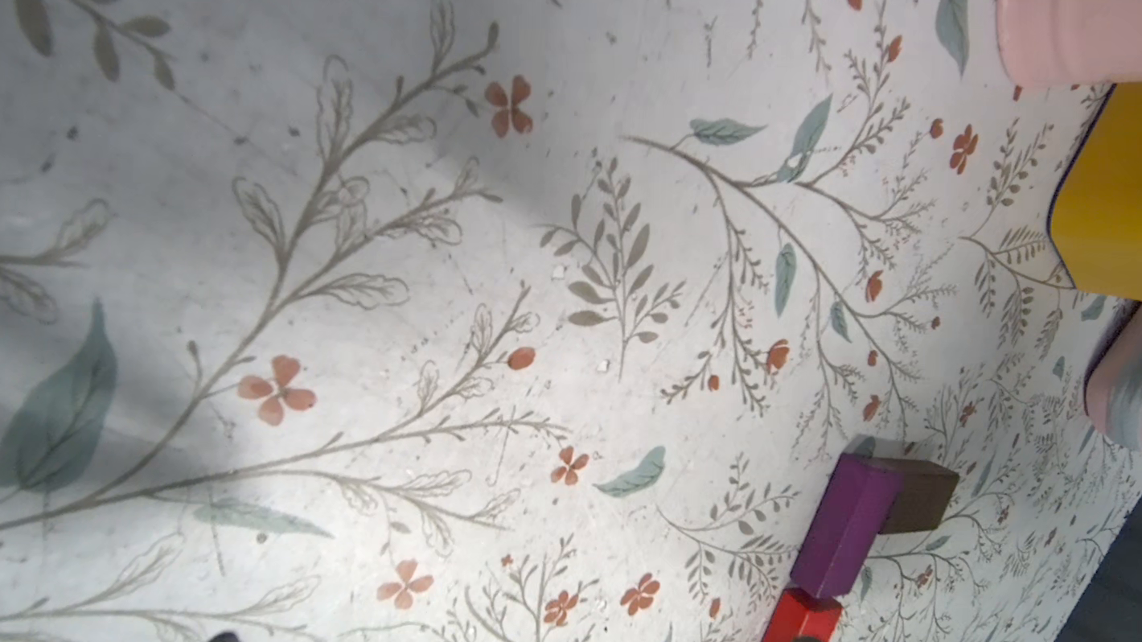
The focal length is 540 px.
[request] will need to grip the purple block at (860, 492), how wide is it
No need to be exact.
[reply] about 3 centimetres
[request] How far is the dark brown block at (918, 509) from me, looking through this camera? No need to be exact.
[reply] about 25 centimetres
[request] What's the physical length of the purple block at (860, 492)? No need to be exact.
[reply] about 6 centimetres
